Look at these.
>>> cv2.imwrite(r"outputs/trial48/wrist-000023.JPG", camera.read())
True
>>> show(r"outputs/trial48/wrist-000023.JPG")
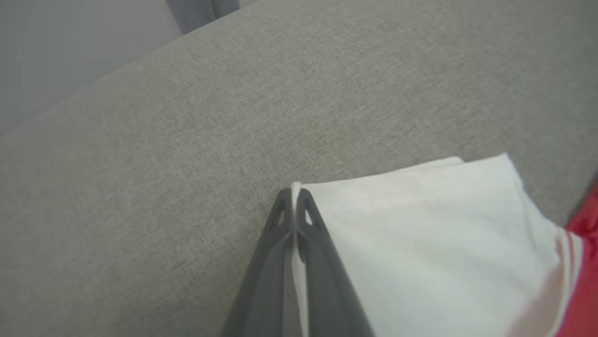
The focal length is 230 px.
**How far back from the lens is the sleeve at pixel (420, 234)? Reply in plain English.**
Maybe 4.4 inches.

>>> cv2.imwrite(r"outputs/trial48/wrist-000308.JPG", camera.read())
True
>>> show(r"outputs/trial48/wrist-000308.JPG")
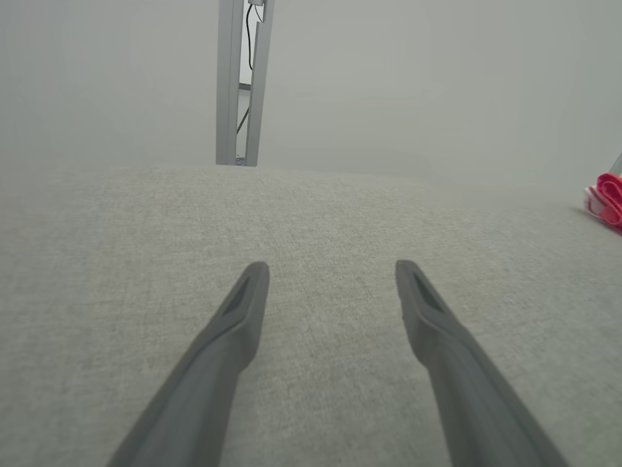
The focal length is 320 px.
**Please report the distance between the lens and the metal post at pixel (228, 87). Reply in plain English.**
19.3 inches, roughly.

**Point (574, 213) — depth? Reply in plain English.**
11.6 inches.

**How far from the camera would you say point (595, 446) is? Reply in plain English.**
Maybe 3.7 inches.

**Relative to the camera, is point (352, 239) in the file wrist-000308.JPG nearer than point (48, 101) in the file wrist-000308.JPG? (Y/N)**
Y

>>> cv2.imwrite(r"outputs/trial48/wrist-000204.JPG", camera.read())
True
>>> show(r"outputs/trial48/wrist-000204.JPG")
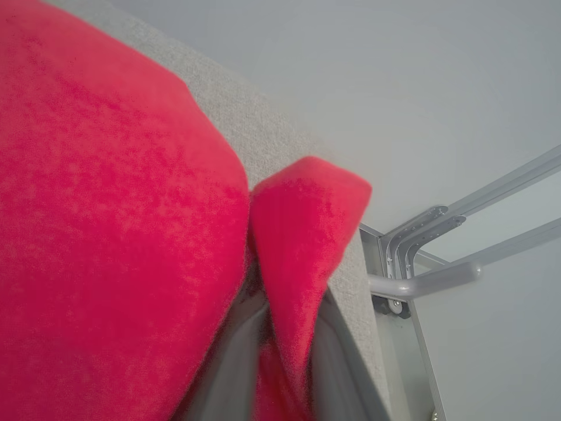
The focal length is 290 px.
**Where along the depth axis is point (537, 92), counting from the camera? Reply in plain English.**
It's about 16.9 inches away.

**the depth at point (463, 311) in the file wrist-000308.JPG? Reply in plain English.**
I'd estimate 5.5 inches.

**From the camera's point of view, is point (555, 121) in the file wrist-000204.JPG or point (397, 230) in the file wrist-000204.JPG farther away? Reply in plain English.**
Point (397, 230) in the file wrist-000204.JPG is deeper.

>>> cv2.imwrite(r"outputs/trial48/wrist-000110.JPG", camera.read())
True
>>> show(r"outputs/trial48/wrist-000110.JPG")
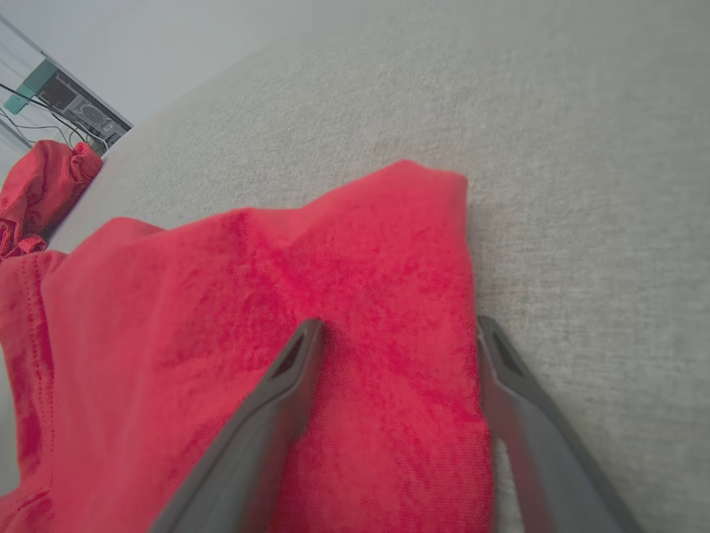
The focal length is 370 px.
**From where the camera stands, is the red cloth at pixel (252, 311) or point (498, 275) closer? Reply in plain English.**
Point (498, 275) is closest.

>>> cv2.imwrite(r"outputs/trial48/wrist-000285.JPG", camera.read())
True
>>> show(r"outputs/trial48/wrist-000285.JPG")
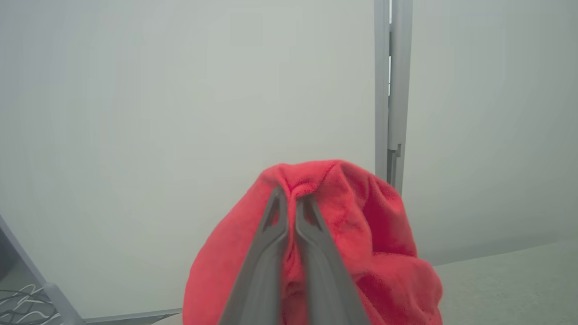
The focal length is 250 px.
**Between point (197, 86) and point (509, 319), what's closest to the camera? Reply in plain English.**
That would be point (509, 319).

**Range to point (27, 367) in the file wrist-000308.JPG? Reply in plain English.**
Close to 3.7 inches.

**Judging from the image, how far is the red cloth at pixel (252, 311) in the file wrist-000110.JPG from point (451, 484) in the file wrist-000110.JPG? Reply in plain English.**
Just about 2.8 inches.

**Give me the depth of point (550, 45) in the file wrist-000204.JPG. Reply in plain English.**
About 15.0 inches.

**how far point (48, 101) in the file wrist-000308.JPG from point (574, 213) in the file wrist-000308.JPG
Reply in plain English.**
approx 25.2 inches

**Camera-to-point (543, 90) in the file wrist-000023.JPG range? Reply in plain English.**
Maybe 5.7 inches.

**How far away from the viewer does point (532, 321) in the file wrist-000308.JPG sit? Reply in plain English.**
The camera is 5.6 inches from point (532, 321) in the file wrist-000308.JPG.

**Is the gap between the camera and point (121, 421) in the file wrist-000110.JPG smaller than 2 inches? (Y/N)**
N

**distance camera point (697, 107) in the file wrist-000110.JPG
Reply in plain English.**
Approximately 3.1 inches.

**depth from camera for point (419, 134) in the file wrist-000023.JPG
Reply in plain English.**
I'd estimate 5.1 inches.

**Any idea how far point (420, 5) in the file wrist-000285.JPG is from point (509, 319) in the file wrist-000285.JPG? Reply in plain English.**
Looks like 20.6 inches.

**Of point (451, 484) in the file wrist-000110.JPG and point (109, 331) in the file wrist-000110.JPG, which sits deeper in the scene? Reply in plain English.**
Point (109, 331) in the file wrist-000110.JPG is farther.

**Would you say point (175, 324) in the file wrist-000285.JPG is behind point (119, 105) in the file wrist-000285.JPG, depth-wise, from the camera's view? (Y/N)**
N

